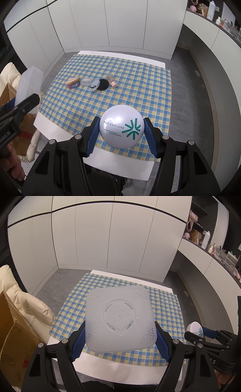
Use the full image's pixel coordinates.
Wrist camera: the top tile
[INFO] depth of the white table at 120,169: 22 centimetres
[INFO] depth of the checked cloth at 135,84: 38 centimetres
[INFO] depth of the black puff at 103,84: 37 centimetres
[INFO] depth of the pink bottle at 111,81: 37 centimetres
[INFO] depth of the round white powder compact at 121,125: 10 centimetres
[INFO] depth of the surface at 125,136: 10 centimetres
